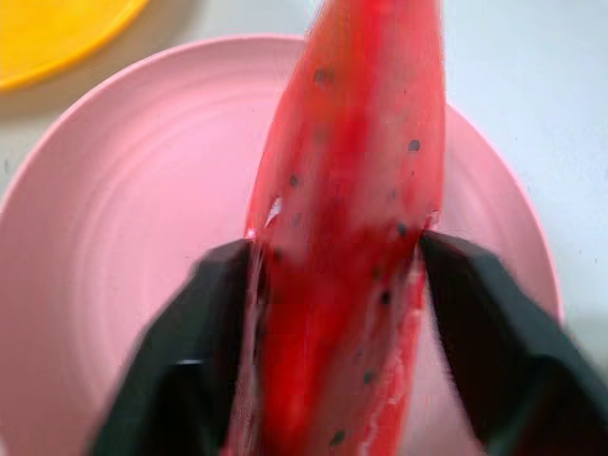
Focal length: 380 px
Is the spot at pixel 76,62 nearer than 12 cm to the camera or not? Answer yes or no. No.
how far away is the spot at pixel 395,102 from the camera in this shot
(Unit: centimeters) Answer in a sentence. The spot at pixel 395,102 lies at roughly 9.2 cm from the camera.
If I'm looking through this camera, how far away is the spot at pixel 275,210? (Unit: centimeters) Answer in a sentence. The z-distance from the camera to the spot at pixel 275,210 is 8.6 cm.
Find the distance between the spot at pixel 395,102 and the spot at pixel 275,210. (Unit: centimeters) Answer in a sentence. Measured in 3D, the distance from the spot at pixel 395,102 to the spot at pixel 275,210 is 4.0 cm.
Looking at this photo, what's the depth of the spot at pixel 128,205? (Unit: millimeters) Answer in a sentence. Relative to the camera, the spot at pixel 128,205 sits at a depth of 143 mm.
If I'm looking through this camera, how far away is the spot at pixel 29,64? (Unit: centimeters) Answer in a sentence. The range from the camera to the spot at pixel 29,64 is 15.0 cm.
